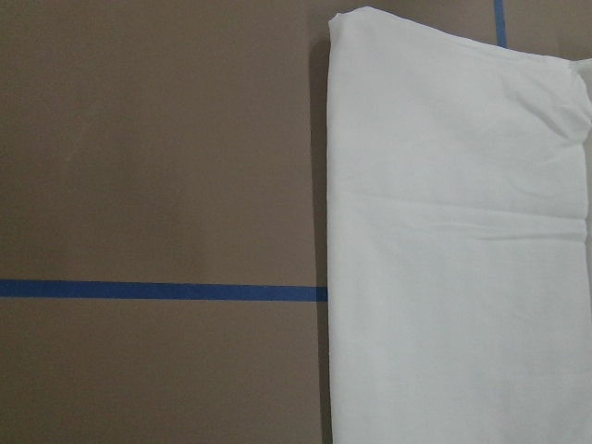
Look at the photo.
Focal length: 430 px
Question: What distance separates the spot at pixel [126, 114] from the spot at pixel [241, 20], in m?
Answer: About 0.109 m.

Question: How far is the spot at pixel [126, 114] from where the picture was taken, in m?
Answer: About 0.278 m.

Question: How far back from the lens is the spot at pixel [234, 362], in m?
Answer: About 0.268 m.

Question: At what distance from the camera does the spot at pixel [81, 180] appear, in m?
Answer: About 0.264 m.

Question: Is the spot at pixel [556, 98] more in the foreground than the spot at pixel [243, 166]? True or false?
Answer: False.

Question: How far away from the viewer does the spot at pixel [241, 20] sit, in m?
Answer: About 0.312 m.

